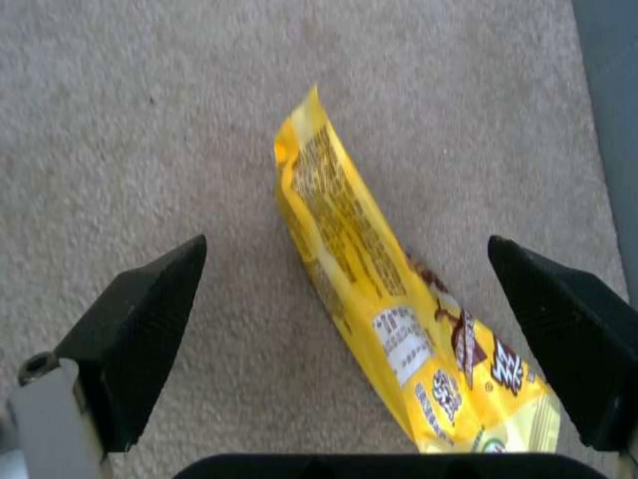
In the real scene, pixel (156, 273) and the yellow snack packet at (372, 293) are separated by 4 inches, point to point.
In the real scene, pixel (250, 146) and pixel (66, 360) are separated by 5 inches, point to point.
In the real scene, pixel (16, 208) and pixel (90, 80) are separated by 2 inches, point to point.
